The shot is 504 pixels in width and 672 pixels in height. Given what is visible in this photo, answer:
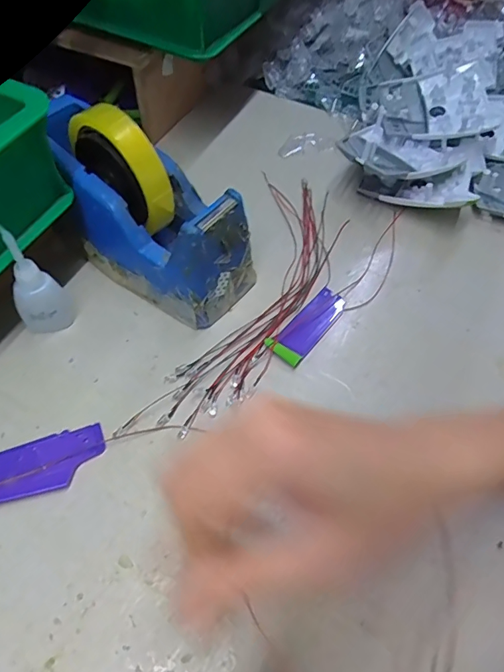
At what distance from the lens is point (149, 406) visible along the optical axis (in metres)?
0.337

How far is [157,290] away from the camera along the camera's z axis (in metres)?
0.373

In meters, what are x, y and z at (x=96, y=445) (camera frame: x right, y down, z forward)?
(-0.105, 0.074, 0.320)

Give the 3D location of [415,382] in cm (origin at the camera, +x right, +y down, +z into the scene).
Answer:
(12.3, 3.5, 35.8)

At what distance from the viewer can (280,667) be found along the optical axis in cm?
25.6

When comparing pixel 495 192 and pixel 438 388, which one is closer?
pixel 438 388

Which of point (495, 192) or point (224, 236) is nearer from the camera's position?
point (224, 236)

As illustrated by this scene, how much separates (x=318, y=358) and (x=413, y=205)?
0.184m

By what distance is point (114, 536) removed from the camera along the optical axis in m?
0.291

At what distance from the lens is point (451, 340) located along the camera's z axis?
0.378 m

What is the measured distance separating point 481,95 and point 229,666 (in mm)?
515

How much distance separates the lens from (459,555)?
0.945 feet

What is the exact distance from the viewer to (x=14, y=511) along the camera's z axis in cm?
29.5

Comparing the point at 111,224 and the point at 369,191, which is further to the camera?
the point at 369,191

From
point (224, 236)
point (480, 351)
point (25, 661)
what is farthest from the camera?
point (480, 351)

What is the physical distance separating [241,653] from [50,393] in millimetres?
209

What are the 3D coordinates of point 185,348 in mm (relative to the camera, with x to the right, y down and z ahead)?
(-52, 10, 369)

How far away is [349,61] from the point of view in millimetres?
578

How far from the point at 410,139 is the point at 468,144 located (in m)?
0.055

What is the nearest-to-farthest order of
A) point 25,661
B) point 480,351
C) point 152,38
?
point 25,661 → point 480,351 → point 152,38

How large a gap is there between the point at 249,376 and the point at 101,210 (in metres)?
0.161

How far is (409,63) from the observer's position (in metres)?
0.520
